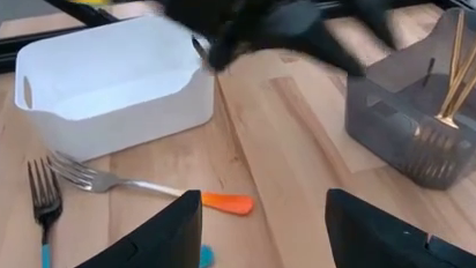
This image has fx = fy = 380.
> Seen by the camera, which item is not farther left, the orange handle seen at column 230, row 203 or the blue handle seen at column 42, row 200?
the orange handle
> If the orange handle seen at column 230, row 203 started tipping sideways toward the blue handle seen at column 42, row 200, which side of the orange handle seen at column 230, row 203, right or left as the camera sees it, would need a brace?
left
